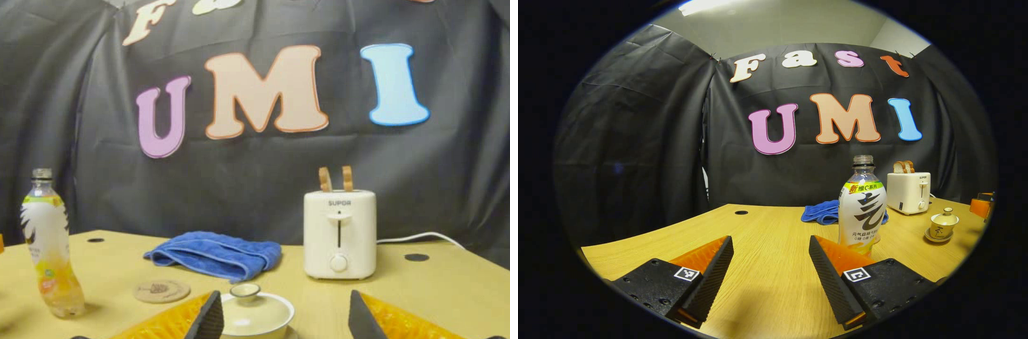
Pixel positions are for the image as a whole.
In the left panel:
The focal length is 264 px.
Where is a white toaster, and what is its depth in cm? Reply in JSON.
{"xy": [339, 242], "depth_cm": 47.0}
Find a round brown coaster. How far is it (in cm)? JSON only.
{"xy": [163, 291], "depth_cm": 39.1}
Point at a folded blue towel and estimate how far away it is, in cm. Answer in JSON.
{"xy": [216, 254], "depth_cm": 53.5}
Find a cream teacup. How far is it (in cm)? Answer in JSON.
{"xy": [255, 314], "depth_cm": 22.2}
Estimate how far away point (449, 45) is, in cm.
69.5
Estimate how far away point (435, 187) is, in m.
0.727
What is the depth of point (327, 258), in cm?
47.7
